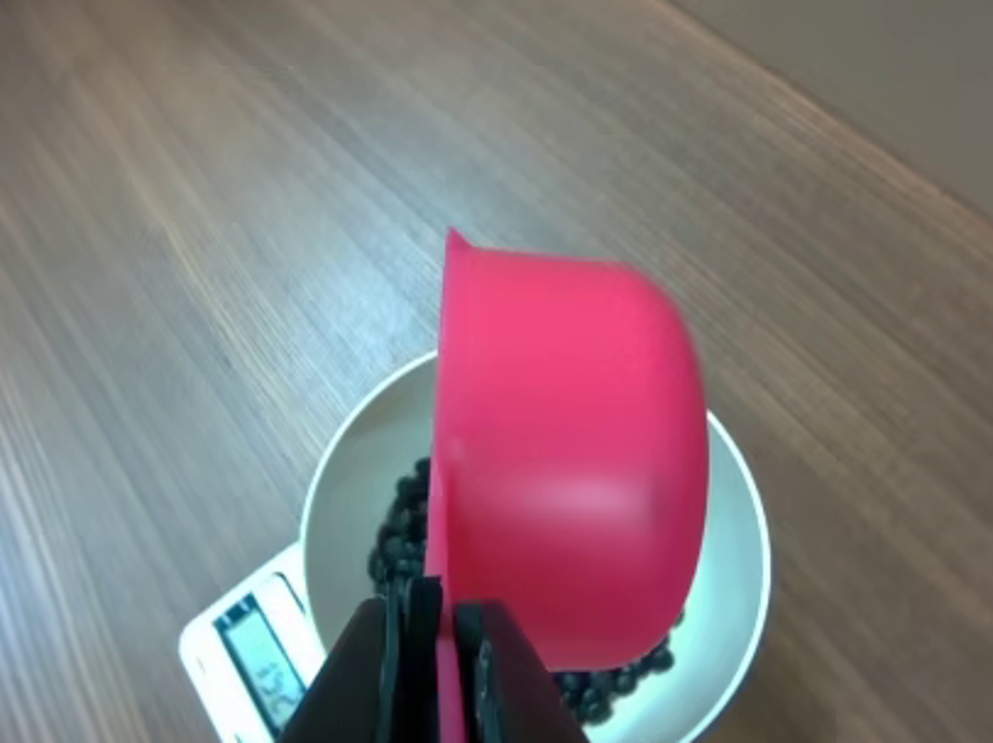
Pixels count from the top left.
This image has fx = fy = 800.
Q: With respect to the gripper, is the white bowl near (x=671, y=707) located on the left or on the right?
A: right
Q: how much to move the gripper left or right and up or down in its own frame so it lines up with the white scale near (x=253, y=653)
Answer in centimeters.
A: left by 9 centimeters and down by 21 centimeters
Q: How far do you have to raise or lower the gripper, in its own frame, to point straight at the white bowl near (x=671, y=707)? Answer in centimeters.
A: down by 16 centimeters
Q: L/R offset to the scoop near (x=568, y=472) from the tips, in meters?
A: right by 0.02 meters
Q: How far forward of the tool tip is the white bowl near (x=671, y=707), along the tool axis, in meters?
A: approximately 0.13 meters
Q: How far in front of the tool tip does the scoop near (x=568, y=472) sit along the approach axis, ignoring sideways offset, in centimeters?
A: approximately 4 centimeters
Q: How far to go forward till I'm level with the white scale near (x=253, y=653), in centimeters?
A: approximately 20 centimeters
